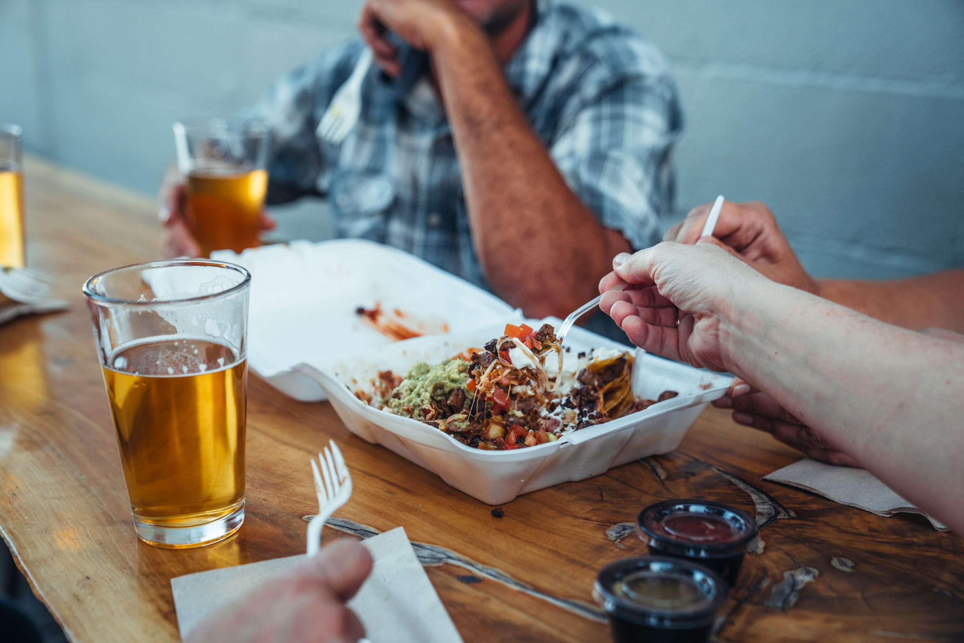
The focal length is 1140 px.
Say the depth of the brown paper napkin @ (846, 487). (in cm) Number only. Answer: 69.3
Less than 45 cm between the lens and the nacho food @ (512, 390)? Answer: No.
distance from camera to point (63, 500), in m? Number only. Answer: 0.669
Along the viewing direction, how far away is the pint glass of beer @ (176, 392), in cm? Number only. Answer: 59.6
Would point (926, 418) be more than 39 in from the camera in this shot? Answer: No.
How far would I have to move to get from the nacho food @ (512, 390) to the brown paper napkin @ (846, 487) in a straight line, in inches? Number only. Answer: 8.3
